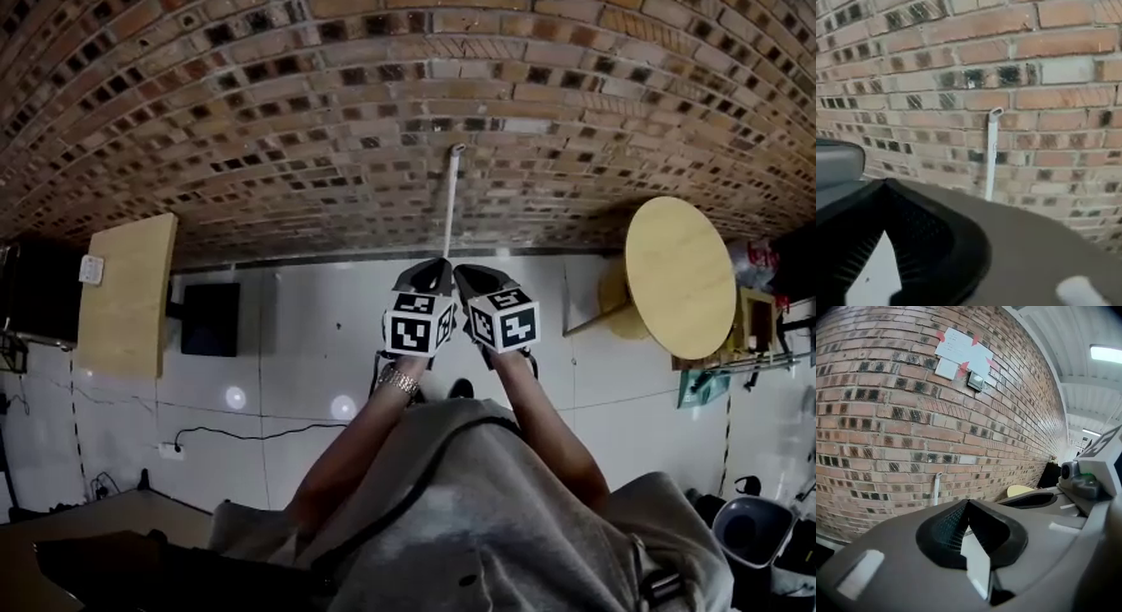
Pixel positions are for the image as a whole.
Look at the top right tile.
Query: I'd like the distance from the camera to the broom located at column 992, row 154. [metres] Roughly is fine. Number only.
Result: 0.51
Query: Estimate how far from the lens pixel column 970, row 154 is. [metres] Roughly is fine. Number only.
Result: 0.57
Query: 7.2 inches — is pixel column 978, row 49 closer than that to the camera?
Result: no
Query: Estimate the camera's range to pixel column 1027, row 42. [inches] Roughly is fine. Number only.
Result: 14
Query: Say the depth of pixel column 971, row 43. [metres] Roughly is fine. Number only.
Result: 0.37
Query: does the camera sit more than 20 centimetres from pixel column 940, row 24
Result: yes
